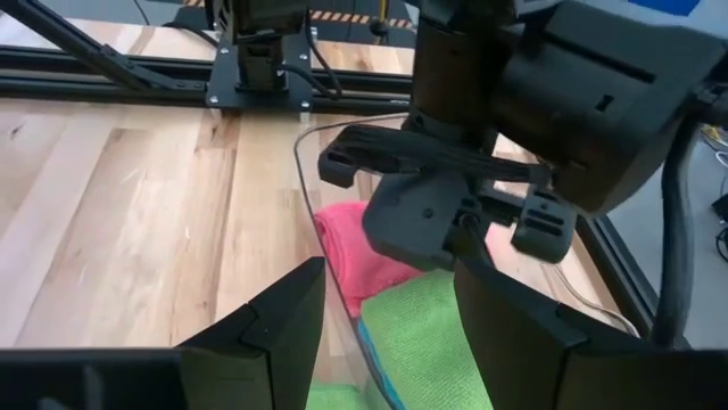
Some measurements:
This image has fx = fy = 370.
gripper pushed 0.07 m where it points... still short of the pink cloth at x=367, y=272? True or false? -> true
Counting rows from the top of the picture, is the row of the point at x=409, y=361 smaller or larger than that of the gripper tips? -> larger
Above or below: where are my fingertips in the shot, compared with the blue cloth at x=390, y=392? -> above
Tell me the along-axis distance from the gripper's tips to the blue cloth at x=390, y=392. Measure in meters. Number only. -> 0.069
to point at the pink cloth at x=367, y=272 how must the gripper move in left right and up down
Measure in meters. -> left 0.005; down 0.099
